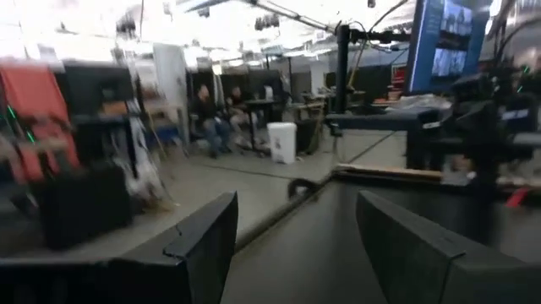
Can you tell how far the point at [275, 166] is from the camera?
4233 millimeters
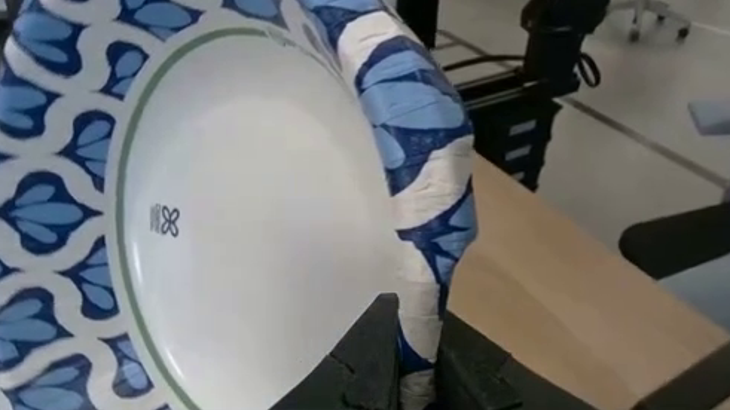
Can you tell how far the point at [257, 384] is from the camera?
157 millimeters
